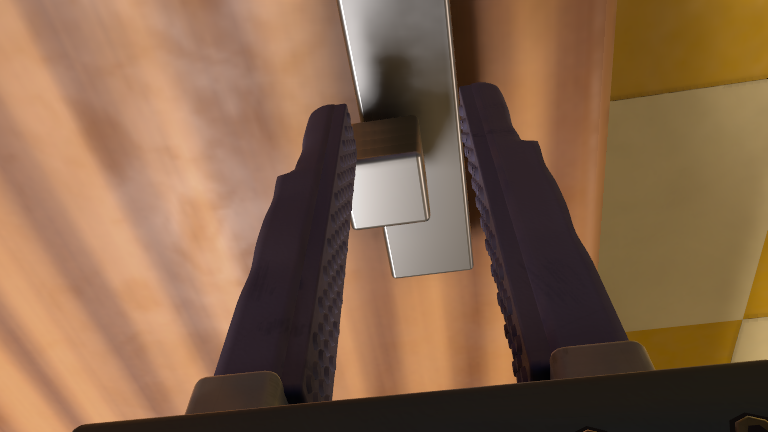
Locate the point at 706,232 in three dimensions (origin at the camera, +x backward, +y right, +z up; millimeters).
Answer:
(-1363, 775, -40)

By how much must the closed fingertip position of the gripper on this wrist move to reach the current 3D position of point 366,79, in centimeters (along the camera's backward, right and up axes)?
(-2.4, -1.2, 1.8)

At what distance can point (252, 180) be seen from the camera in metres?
0.238

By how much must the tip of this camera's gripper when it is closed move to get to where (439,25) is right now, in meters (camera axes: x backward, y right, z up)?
(-0.013, 0.011, 0.032)

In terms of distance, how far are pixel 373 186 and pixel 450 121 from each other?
43 millimetres

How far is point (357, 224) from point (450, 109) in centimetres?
5.2

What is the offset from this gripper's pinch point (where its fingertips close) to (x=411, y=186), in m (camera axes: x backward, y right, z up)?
(-0.008, 0.002, -0.019)

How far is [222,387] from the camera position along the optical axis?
0.079m

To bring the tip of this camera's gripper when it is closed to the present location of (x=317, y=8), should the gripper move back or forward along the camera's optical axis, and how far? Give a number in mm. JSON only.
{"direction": "forward", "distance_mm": 32}

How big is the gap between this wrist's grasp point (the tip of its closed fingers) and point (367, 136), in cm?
1.9

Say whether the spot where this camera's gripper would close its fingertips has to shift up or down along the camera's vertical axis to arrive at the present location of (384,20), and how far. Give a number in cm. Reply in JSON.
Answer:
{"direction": "up", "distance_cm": 3.4}

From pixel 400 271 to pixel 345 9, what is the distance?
10.8 cm

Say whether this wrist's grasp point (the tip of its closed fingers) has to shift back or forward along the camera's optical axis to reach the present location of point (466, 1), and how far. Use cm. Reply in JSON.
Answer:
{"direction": "forward", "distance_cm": 3.0}

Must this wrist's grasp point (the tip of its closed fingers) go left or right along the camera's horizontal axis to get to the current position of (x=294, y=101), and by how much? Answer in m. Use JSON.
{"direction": "left", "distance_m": 0.041}

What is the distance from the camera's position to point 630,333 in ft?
5.146

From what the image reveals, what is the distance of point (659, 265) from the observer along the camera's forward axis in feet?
4.666

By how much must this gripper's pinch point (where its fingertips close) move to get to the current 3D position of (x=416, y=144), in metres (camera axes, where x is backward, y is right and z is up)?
(-0.006, 0.003, -0.006)

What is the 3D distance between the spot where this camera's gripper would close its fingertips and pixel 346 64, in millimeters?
55

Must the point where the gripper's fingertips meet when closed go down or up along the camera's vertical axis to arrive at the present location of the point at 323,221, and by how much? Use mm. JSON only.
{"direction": "down", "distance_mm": 29}

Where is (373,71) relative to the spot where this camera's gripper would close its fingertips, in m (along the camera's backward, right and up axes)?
(-0.022, -0.010, 0.020)
